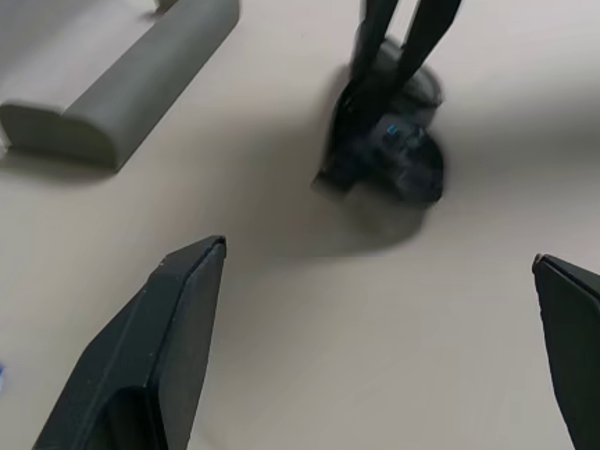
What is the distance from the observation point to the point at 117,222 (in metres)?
0.23

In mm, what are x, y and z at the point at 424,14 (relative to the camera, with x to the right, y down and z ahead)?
(51, -86, 221)

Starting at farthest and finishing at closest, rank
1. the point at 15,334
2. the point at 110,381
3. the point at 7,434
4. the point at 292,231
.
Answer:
1. the point at 292,231
2. the point at 15,334
3. the point at 7,434
4. the point at 110,381

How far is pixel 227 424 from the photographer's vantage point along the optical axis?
17.2 centimetres

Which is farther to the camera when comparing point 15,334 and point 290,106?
point 290,106

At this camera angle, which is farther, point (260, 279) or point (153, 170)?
point (153, 170)

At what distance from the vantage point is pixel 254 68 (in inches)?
12.56

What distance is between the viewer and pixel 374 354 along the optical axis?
0.19 metres

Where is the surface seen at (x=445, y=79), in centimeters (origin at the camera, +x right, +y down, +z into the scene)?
(8.3, -8.3, 30.9)

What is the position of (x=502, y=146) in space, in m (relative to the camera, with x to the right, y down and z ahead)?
(0.100, -0.039, 0.266)

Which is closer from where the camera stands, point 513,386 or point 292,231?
point 513,386

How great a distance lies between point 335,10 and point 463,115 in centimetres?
13.7

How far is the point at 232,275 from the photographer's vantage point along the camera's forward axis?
0.703 ft

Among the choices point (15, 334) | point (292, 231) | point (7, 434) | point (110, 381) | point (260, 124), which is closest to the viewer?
point (110, 381)

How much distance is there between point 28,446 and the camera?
0.17 meters

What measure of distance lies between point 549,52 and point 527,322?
0.21 metres

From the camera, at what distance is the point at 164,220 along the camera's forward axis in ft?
0.77

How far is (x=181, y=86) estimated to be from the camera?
0.974 ft

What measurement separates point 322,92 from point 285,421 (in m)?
0.19

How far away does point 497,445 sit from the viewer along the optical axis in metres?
0.17

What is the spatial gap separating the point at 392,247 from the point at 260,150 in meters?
0.09

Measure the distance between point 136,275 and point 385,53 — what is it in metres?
0.14

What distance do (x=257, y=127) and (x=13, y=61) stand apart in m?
0.13
